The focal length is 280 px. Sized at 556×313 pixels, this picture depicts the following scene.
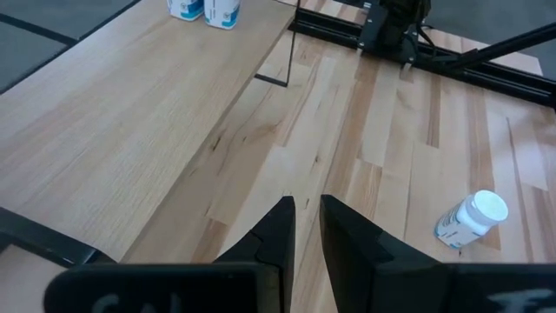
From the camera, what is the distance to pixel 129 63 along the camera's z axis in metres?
0.307

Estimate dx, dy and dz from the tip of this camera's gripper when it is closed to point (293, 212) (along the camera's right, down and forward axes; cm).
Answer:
(-0.6, -0.2, -1.9)

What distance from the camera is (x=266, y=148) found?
1.459 ft

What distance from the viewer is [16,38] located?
6.292 ft

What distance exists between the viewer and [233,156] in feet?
1.411

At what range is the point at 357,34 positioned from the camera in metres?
0.635

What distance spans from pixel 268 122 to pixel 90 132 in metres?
0.273

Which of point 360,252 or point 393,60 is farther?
point 393,60

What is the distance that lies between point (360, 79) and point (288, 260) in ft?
1.807

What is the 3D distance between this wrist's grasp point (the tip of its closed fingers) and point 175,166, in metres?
0.164

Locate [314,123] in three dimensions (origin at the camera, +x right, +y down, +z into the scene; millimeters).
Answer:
(59, -61, 485)

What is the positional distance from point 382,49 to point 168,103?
0.487 meters

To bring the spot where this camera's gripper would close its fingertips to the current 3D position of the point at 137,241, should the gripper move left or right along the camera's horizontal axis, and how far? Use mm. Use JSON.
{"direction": "left", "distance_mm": 115}

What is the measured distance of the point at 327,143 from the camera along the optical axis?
0.463 m

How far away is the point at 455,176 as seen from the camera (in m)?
0.447

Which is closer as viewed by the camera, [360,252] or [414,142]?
[360,252]

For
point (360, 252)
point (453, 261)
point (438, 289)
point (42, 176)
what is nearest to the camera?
point (438, 289)

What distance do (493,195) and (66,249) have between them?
0.414 meters

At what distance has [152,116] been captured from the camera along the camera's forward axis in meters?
0.268

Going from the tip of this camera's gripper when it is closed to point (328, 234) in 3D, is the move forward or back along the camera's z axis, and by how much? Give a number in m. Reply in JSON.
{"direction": "back", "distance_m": 0.019}

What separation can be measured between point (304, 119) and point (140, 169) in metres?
0.309

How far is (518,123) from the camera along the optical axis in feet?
1.758

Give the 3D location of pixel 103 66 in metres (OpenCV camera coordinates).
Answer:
(-0.190, -0.100, 0.300)

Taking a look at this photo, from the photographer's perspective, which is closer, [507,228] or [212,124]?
[212,124]

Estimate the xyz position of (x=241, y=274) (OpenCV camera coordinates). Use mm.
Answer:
(-5, 14, 35)

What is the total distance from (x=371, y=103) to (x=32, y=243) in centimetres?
50.7

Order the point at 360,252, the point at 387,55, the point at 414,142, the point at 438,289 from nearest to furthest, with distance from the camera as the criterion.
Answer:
the point at 438,289
the point at 360,252
the point at 414,142
the point at 387,55
